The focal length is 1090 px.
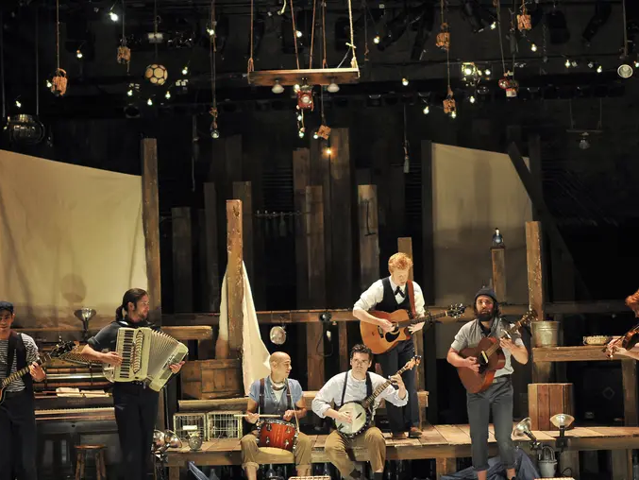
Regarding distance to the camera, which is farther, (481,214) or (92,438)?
(481,214)

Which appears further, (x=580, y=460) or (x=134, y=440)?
(x=580, y=460)

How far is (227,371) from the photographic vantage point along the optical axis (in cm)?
1181

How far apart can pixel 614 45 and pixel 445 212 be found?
3.15 m

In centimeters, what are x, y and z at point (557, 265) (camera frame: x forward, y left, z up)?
(1362, -298, -32)

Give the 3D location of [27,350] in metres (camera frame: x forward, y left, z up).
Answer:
(9.72, 2.57, -0.97)

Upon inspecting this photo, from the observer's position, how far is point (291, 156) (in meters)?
14.6

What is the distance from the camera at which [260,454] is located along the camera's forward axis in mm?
10400

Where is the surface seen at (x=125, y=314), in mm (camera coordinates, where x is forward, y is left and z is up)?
(9632, 1703, -649)

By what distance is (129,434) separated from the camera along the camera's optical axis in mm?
9482

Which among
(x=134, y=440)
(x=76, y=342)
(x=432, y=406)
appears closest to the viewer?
(x=134, y=440)

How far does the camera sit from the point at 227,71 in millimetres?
14481

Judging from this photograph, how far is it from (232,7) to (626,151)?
550cm

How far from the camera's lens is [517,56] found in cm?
1421

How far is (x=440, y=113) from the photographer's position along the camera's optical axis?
47.7 feet

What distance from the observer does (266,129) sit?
14679 mm

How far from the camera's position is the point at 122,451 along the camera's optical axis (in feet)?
30.9

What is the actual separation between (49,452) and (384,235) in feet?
16.7

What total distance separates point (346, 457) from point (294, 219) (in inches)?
179

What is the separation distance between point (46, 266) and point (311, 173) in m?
3.36

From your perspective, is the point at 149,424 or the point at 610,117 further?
the point at 610,117

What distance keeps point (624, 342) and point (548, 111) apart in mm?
5220

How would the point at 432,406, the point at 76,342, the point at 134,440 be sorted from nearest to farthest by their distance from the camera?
the point at 134,440 → the point at 76,342 → the point at 432,406
